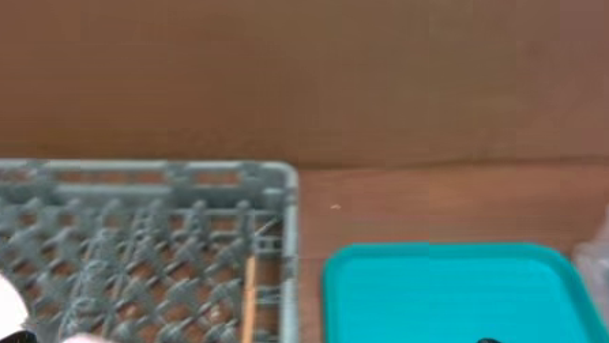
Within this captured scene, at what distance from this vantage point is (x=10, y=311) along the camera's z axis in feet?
1.360

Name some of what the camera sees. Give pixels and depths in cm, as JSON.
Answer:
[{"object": "dish rack", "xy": [117, 177], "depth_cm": 55.8}]

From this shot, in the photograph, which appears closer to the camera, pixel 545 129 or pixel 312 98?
pixel 312 98

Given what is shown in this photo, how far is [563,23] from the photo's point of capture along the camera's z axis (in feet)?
1.767

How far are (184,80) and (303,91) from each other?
0.154 meters

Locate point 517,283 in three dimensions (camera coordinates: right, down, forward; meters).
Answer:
(0.255, 0.137, 0.556)

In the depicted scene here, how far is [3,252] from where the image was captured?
0.520m

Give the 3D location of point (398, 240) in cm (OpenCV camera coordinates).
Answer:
(12.3, 9.2, 60.0)

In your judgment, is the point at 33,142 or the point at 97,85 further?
the point at 33,142

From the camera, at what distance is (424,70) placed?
1.880 feet

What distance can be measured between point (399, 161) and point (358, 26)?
0.778 ft

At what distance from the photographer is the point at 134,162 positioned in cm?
54.4

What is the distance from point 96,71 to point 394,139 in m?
0.417

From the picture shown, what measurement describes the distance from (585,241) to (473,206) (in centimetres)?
13.9

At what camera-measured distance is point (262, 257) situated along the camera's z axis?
0.558 metres

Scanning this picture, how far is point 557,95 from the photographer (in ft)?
2.020

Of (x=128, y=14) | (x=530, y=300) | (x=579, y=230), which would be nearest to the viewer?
(x=128, y=14)

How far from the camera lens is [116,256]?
538 mm
